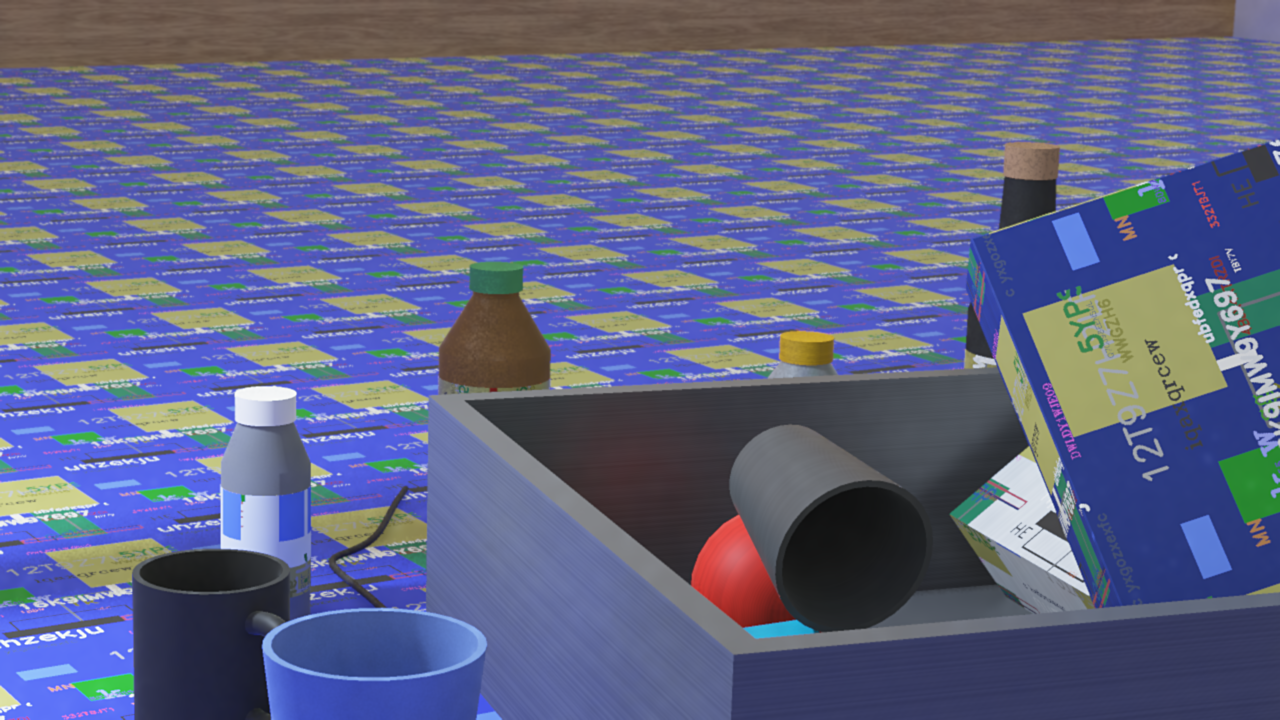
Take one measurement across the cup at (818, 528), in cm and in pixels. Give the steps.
Physical size ≈ 6.6 cm
Opposite edges: (760, 558), (901, 487)
Size in pixels = √((901 - 760)² + (558 - 487)²) = 158 px
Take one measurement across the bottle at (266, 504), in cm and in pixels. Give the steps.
Physical size ≈ 4.4 cm
Opposite edges: (221, 504), (310, 504)
Size in pixels = 310 - 221 = 89 px
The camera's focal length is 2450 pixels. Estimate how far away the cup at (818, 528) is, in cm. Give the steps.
Depth = focal length × physical size / size in pixels = 2450 × 6.6 / 158 = 102.3 cm
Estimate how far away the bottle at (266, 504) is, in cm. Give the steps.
Depth = focal length × physical size / size in pixels = 2450 × 4.4 / 89 = 121.1 cm
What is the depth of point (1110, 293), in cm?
106.9
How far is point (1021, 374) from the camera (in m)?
1.069
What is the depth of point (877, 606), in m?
1.043
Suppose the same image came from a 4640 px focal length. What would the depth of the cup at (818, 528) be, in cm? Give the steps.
Depth = focal length × physical size / size in pixels = 4640 × 6.6 / 158 = 193.8 cm
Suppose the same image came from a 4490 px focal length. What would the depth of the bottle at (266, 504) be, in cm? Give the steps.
Depth = focal length × physical size / size in pixels = 4490 × 4.4 / 89 = 222.0 cm
